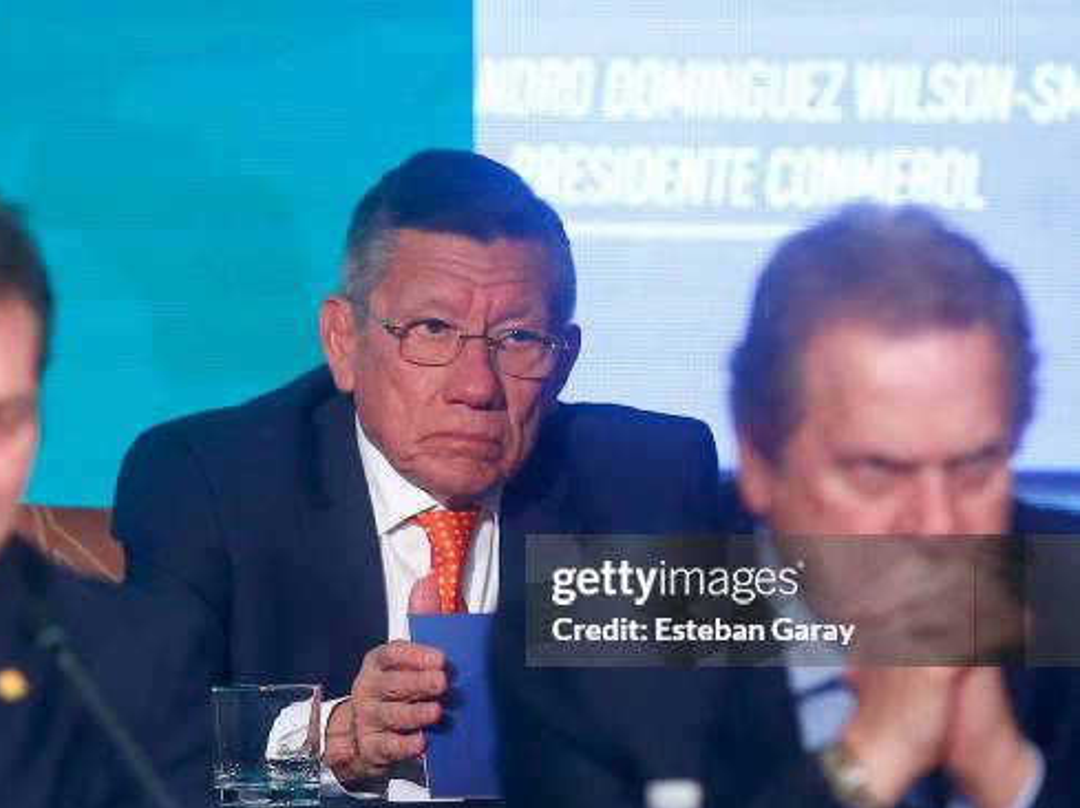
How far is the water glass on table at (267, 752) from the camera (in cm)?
698.4
